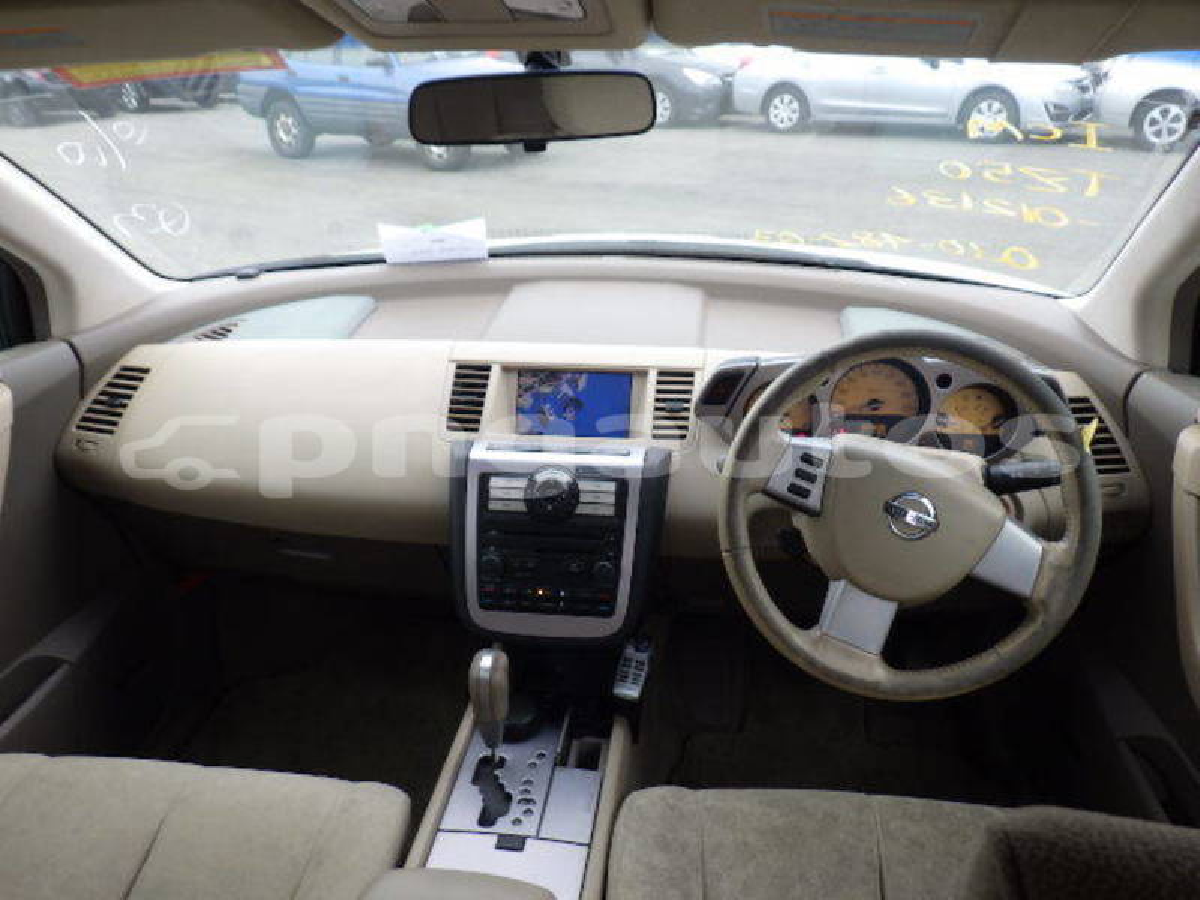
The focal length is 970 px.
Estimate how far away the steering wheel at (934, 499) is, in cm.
101.3
